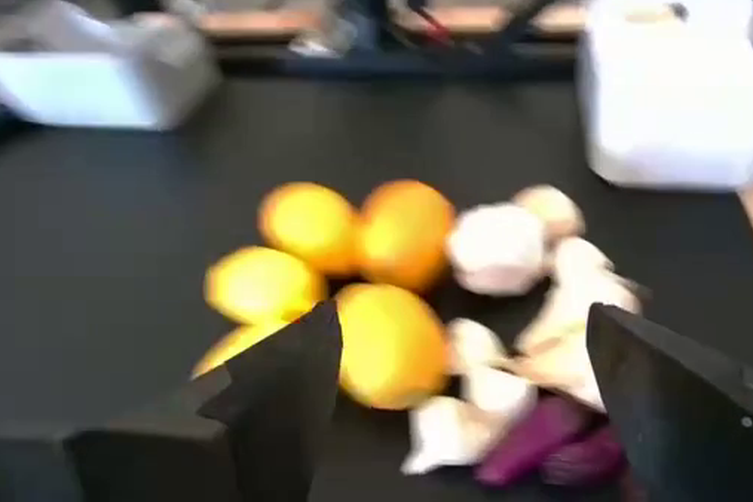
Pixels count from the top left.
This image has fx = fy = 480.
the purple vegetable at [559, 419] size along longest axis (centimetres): 5.9
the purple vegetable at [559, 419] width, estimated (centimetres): 1.8
